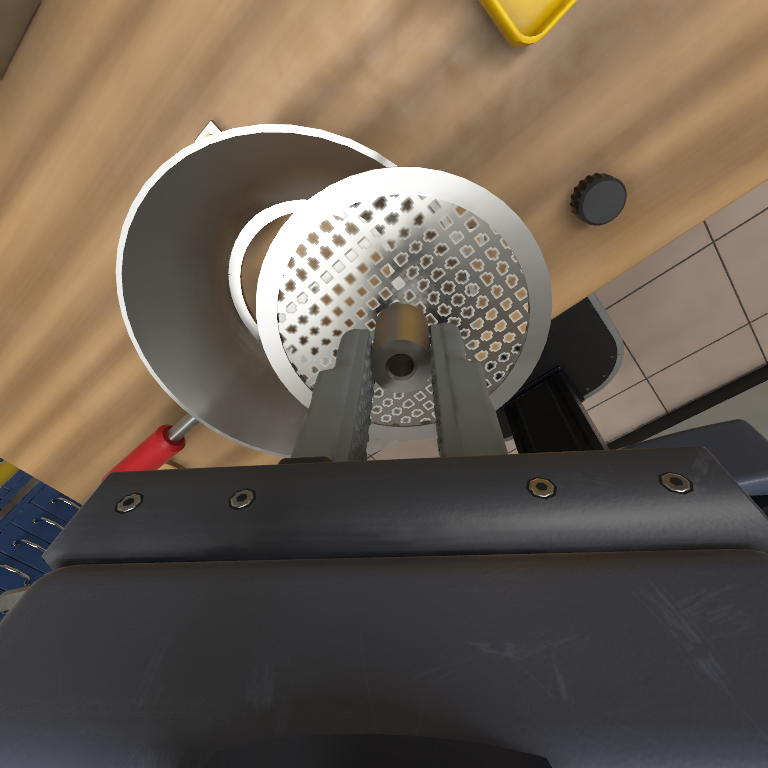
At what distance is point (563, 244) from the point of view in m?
0.334

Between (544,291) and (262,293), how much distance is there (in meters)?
0.111

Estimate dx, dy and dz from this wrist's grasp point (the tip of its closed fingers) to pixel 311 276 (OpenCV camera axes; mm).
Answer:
(-35, -29, 4)

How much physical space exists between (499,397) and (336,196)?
10.9cm

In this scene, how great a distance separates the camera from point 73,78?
0.287 m

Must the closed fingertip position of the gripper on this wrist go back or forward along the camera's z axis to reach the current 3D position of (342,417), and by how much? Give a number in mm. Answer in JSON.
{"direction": "back", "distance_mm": 50}

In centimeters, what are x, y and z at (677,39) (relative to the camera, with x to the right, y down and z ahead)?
(18.2, -21.4, 26.4)

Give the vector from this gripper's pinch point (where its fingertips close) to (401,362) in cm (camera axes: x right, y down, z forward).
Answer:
(0.0, 0.5, 0.0)

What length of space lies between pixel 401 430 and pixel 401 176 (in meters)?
0.112

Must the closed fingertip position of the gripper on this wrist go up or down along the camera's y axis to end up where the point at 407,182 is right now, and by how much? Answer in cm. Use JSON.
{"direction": "up", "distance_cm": 5.6}

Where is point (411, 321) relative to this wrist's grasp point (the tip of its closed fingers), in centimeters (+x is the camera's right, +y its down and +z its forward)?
(0.4, -1.0, -0.5)

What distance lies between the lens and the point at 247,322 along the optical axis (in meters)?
0.315

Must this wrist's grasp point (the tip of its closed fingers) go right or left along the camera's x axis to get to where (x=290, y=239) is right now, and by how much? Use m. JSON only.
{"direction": "left", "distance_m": 0.042}

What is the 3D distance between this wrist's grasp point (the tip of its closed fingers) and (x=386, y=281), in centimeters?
2.8

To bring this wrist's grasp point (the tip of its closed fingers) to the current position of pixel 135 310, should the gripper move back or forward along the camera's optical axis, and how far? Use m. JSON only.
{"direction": "forward", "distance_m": 0.087}

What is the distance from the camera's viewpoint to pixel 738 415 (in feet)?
3.944

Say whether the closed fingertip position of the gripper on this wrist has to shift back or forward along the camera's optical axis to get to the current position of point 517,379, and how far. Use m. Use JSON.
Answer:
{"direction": "forward", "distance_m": 0.025}

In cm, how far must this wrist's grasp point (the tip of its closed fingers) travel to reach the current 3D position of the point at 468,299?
3.4

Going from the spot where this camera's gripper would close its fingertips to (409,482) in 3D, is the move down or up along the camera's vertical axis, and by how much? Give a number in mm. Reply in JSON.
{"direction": "down", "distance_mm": 30}

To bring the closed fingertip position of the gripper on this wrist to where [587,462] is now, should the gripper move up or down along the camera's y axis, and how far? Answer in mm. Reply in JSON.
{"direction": "down", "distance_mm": 27}
